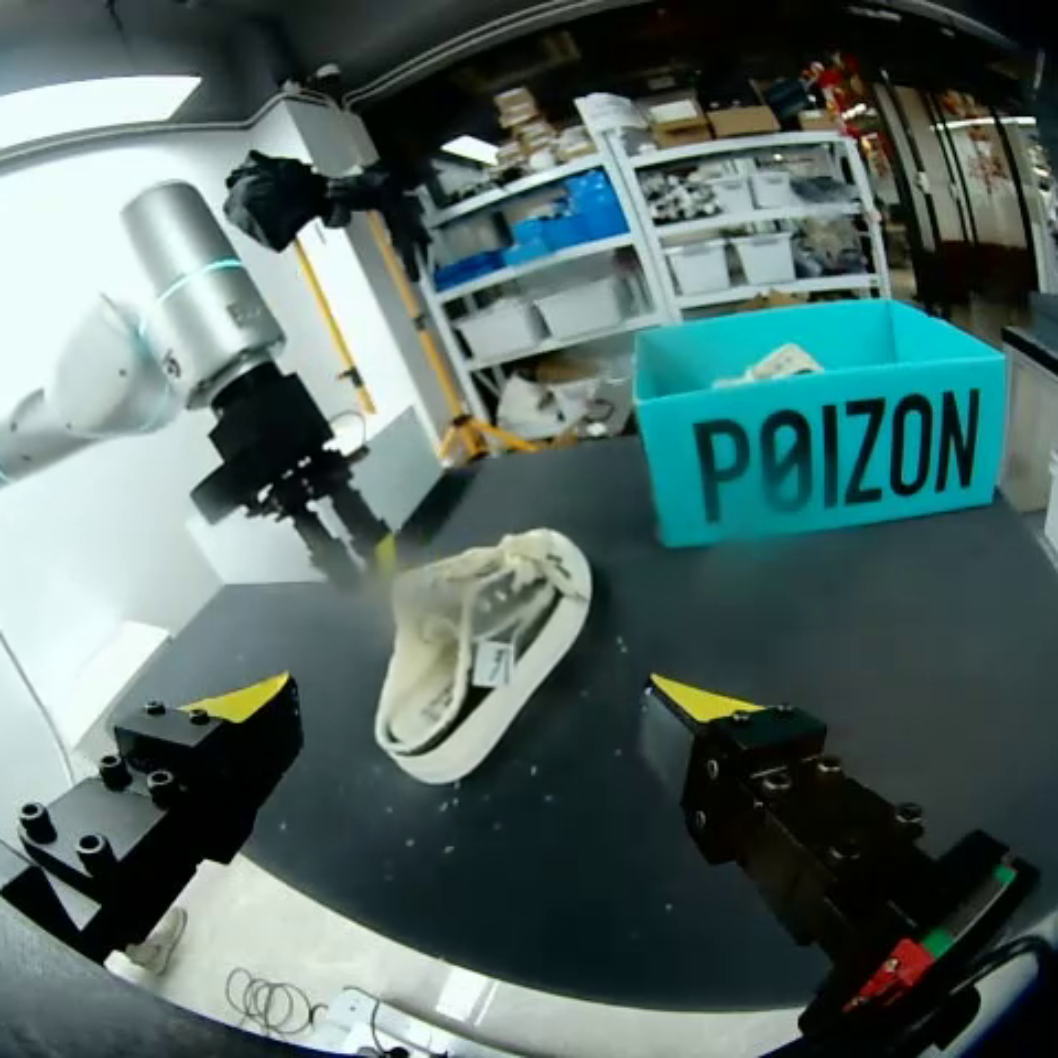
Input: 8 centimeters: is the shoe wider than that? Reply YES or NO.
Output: YES
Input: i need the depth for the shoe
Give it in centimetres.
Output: 34
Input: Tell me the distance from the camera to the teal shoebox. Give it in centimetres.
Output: 32
